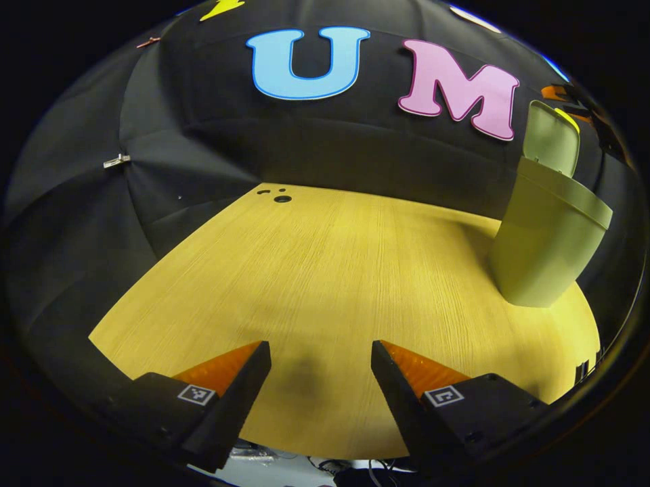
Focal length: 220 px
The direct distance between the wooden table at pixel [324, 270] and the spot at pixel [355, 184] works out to 0.402 metres.
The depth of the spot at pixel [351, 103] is 0.460 metres.
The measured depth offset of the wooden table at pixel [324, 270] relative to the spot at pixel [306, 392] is 0.190 metres.
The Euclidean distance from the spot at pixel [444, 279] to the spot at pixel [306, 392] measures 0.334 metres.
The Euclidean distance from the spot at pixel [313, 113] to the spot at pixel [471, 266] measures 0.595 metres.
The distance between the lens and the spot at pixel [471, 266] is 0.407 metres.
